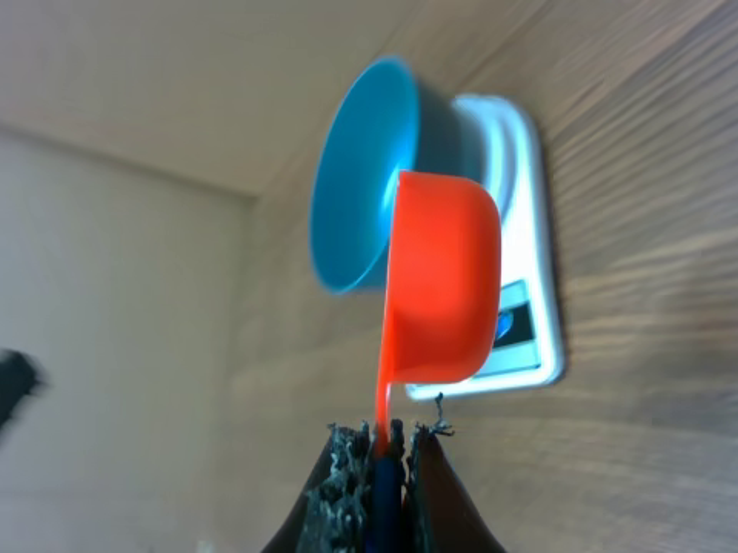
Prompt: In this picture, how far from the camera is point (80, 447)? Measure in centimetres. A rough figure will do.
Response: The camera is 90cm from point (80, 447).

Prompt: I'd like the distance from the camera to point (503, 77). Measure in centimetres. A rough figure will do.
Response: Estimated at 39cm.

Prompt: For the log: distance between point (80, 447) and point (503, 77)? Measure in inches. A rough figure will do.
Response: Around 36in, point to point.

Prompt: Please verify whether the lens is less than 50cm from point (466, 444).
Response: Yes.

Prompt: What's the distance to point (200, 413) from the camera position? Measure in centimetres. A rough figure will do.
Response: Looks like 101cm.

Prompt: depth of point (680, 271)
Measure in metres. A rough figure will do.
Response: That's 0.23m.

